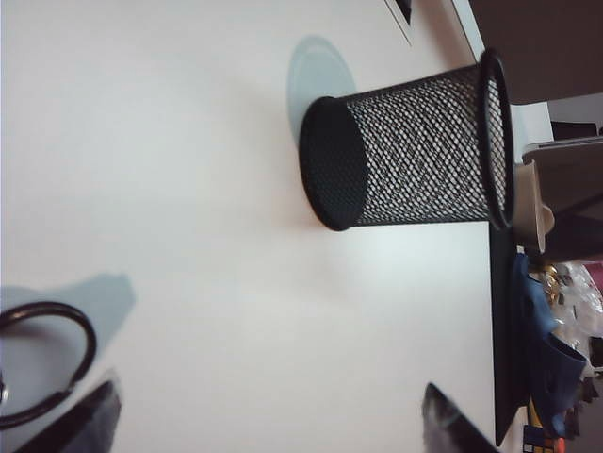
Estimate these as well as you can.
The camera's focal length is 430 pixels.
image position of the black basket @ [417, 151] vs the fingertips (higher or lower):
higher
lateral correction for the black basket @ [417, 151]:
right
